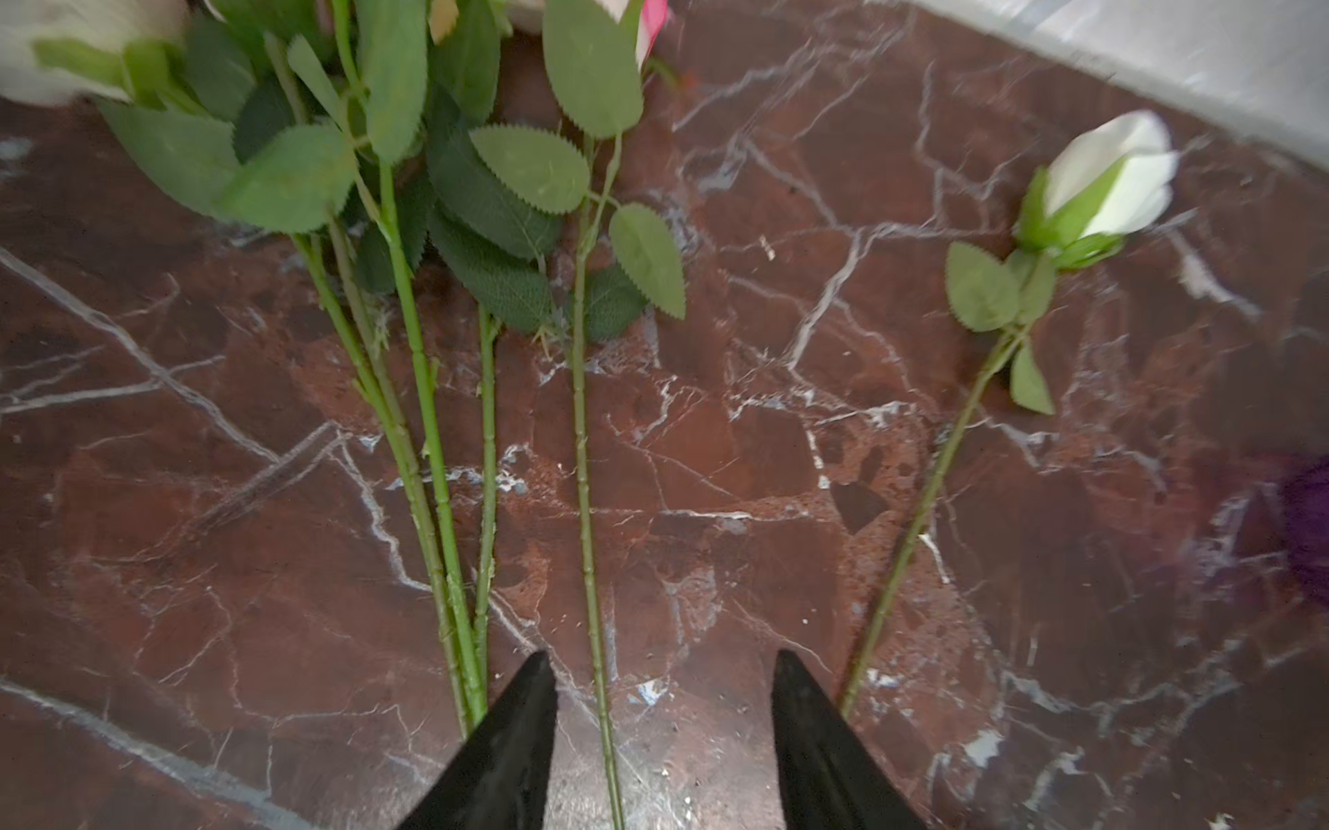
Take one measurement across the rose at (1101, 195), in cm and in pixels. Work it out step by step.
True span ≈ 5.1 cm
Edges: (1064, 150), (1131, 231)
Apparent span = sqrt((1131 - 1064)^2 + (231 - 150)^2) = 105 px
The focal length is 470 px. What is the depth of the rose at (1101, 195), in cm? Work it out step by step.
Depth = focal length * true span / apparent span = 470 * 5.1 / 105 = 22.8 cm
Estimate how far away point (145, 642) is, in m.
0.17
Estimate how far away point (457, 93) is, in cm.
19.0
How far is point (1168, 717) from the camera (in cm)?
25.6
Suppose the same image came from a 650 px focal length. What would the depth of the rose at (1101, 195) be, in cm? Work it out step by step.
Depth = focal length * true span / apparent span = 650 * 5.1 / 105 = 31.6 cm
